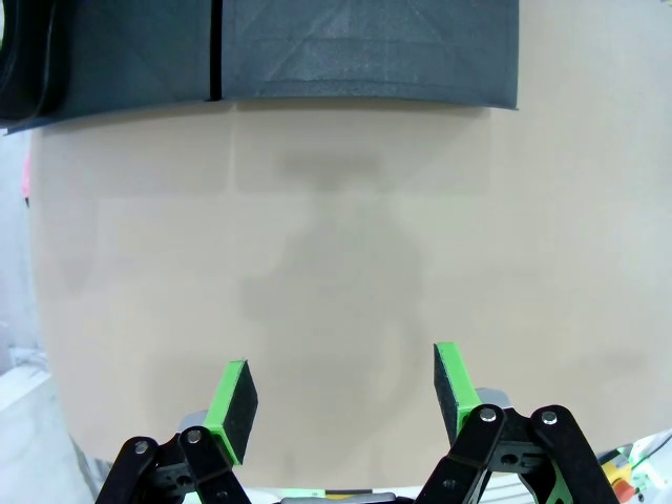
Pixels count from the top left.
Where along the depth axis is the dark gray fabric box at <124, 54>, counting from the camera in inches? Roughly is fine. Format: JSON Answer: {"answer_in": 9}
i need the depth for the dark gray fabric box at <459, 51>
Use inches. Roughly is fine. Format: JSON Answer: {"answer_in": 9}
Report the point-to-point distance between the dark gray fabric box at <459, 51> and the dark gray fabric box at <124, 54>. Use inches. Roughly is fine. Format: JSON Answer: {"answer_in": 10}
